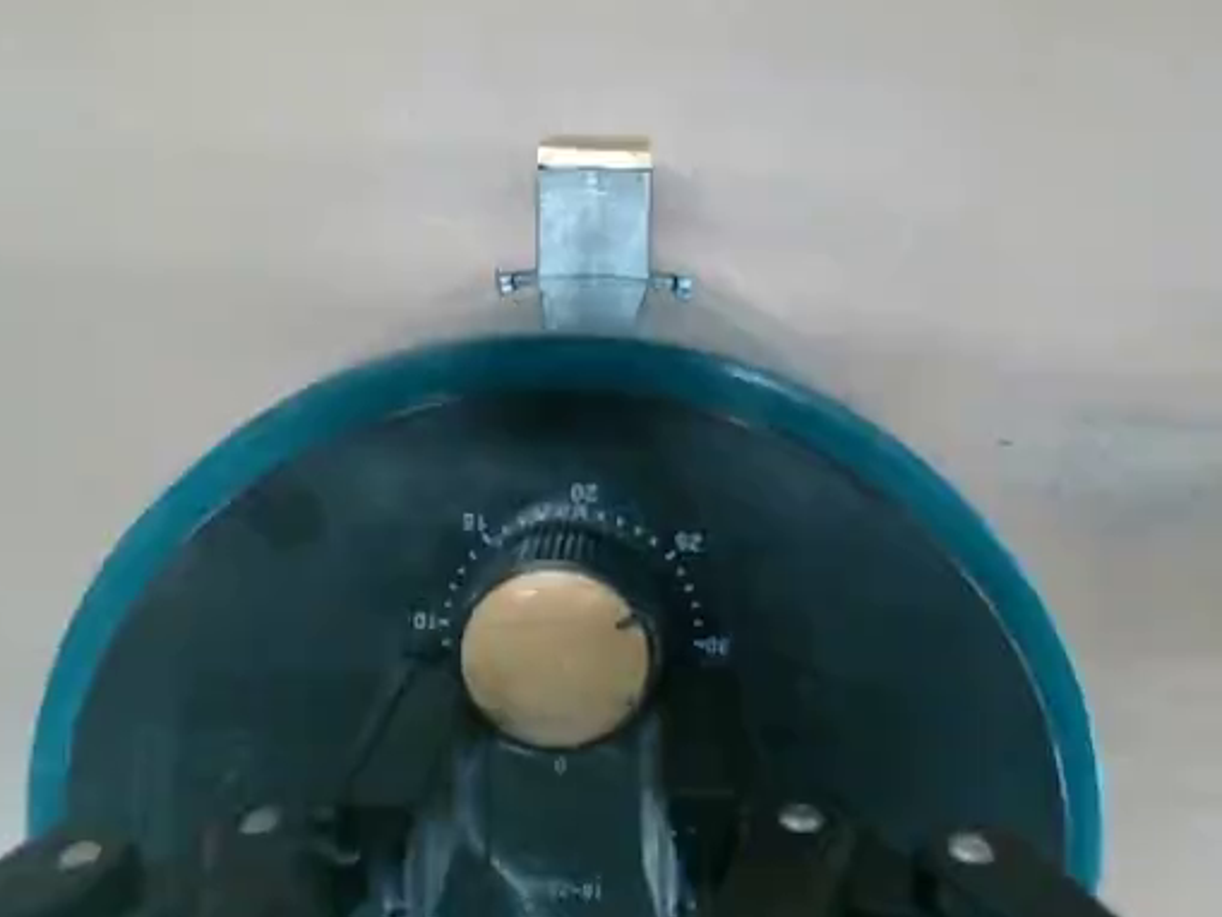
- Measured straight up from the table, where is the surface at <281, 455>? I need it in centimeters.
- 26.3 centimetres.
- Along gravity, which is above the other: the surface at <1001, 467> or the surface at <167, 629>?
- The surface at <167, 629>.
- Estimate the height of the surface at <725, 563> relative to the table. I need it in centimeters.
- 26.4 centimetres.
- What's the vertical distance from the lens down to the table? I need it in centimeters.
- 42.3 centimetres.
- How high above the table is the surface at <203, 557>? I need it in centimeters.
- 26.3 centimetres.
